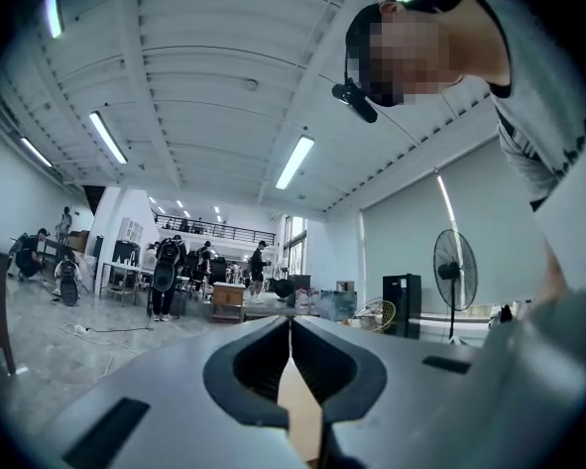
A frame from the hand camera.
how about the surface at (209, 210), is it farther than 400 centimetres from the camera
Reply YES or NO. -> YES
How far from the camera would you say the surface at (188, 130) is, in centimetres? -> 169.2 centimetres
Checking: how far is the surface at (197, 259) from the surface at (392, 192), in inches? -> 182.1 inches
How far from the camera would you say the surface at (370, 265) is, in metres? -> 2.855 metres
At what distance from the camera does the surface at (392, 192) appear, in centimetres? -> 245.8 centimetres
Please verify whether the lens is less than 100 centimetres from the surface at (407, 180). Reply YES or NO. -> NO
